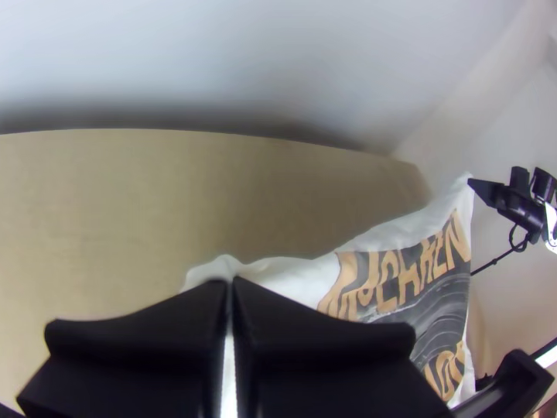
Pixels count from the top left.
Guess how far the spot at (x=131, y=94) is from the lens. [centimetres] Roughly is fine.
42 centimetres

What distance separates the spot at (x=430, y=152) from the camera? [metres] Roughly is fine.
1.02 metres

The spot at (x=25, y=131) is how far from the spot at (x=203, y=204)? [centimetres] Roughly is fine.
45 centimetres

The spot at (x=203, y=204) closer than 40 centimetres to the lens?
Yes

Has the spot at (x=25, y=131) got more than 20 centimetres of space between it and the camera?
Yes

